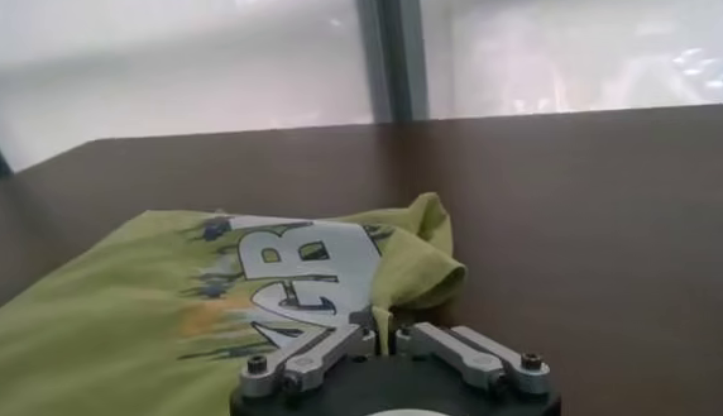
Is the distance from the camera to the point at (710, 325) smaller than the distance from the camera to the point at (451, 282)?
yes

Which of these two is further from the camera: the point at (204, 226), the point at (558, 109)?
The point at (558, 109) is the more distant one.

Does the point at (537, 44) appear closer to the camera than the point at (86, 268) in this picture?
no

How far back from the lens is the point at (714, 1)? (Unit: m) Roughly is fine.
Roughly 0.54 metres from the viewpoint.

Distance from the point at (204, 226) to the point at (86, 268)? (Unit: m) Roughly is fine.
I'd say 0.09 metres.

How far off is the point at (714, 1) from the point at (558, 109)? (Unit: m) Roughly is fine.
About 0.22 metres, straight-line.

